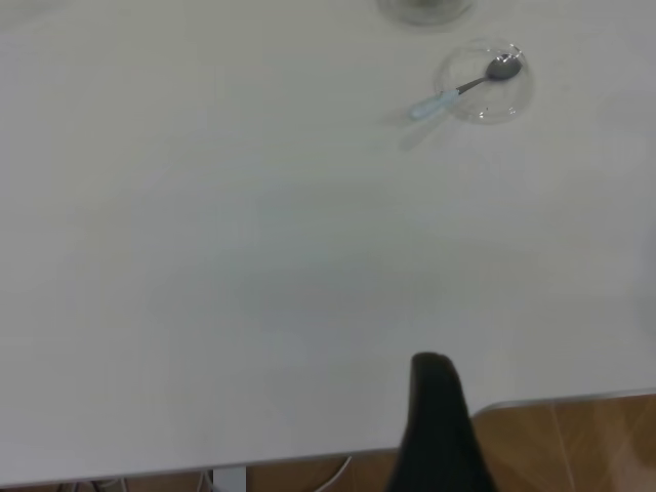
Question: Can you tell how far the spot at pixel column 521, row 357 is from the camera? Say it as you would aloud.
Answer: Forty-seven centimetres

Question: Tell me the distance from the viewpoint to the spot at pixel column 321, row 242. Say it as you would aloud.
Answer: Fifty-two centimetres

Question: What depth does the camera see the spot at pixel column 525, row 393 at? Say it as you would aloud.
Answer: Forty-six centimetres

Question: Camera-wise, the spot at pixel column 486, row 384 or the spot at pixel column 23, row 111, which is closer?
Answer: The spot at pixel column 486, row 384

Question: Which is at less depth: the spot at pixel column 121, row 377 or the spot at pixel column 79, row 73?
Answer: The spot at pixel column 121, row 377

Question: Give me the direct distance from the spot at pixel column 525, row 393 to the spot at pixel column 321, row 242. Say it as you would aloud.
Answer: Twenty centimetres

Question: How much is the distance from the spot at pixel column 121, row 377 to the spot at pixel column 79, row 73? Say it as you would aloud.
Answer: Thirty centimetres

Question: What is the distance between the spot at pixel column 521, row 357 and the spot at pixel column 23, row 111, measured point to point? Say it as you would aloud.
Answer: Forty-nine centimetres

